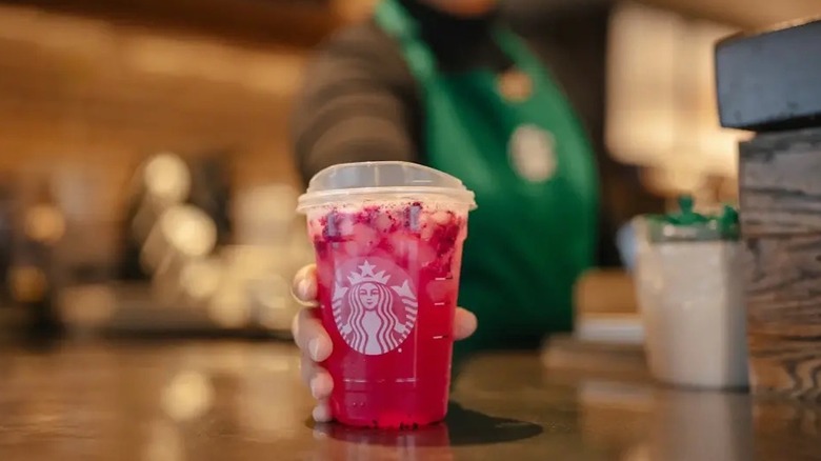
what is distance of the red drink in cup to the camera
[A] 149.2 cm [B] 280.8 cm [C] 79.3 cm [D] 528.3 cm

[C] 79.3 cm

Is the plastic cup lid or the white container the nearer one?
[A] the white container [B] the plastic cup lid

[B] the plastic cup lid

Now find how far the plastic cup lid seen at (381,184) is from the white container seen at (693,300).
[A] 28.2 cm [B] 55.6 cm

[A] 28.2 cm

I'm wondering how far the surface at (813,58) is from the red drink in cup seen at (387,286).
[A] 15.9 cm [B] 30.3 cm [C] 8.3 cm

[B] 30.3 cm

How far away from the viewer does the surface at (813,58) sit?
[A] 87.2 cm [B] 176.9 cm [C] 124.2 cm

[A] 87.2 cm

Could you estimate how far the surface at (812,191) is from the camera?
[A] 243.5 cm [B] 89.6 cm [C] 54.3 cm [D] 147.7 cm

[B] 89.6 cm

